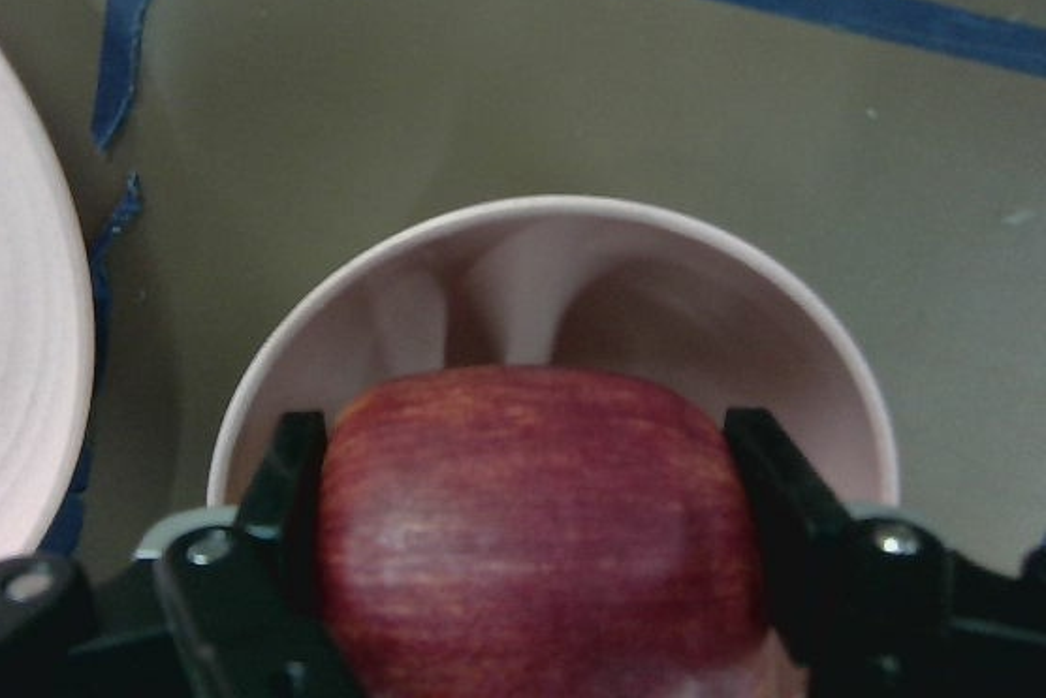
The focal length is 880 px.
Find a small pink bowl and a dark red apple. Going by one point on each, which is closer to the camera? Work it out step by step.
Small pink bowl: pixel (633, 268), depth ~ 18.6 cm
Dark red apple: pixel (529, 518), depth ~ 11.8 cm
Depths: 11.8 < 18.6
Closer: dark red apple
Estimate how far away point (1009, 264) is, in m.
0.196
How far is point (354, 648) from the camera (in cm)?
11.4
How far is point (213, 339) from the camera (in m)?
0.199
